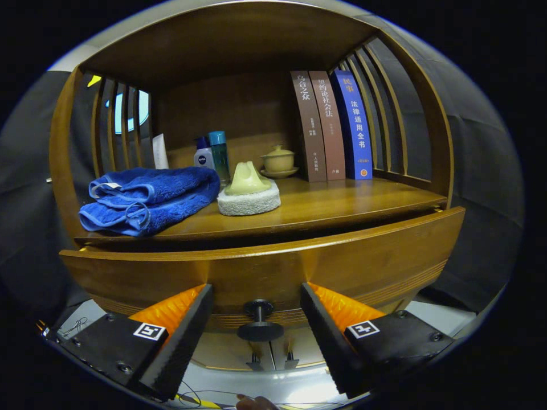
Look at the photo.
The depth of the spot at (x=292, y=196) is 26 centimeters.
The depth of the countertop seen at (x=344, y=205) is 20 centimeters.
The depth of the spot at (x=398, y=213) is 17 centimeters.
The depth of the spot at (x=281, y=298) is 13 centimeters.
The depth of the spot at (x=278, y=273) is 13 centimeters.
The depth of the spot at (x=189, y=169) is 26 centimeters.
